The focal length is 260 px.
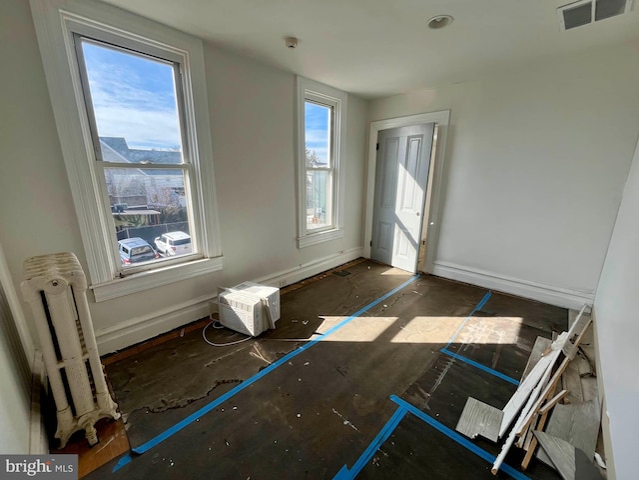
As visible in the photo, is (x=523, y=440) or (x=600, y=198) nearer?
(x=523, y=440)

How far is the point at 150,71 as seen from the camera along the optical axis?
2104 mm

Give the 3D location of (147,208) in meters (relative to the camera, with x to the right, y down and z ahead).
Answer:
(-1.47, -0.27, 2.20)

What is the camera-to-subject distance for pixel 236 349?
7.28 ft

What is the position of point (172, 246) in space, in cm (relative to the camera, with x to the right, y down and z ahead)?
(-138, 6, 241)

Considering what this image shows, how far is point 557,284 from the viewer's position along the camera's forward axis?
2.92m

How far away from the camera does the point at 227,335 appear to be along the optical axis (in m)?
2.41

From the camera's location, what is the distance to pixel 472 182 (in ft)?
10.9

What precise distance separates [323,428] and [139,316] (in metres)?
1.79

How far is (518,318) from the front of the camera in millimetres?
2689

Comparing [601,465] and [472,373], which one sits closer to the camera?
[601,465]

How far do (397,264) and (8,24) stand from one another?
4398mm

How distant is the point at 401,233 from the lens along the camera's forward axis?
4.03m

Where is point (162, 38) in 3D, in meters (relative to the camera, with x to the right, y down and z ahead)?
(-1.24, -1.58, 2.03)

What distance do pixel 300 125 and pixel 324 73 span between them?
627mm

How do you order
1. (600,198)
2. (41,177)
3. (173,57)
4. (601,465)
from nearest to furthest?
1. (601,465)
2. (41,177)
3. (173,57)
4. (600,198)

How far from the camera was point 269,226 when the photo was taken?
3.10 metres

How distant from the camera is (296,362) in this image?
81.5 inches

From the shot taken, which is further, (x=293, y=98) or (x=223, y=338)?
(x=293, y=98)

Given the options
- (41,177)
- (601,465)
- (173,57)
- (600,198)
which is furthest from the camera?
(600,198)

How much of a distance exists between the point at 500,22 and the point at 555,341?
2.53 meters

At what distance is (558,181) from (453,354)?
7.28ft

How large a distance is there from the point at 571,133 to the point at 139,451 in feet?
14.3
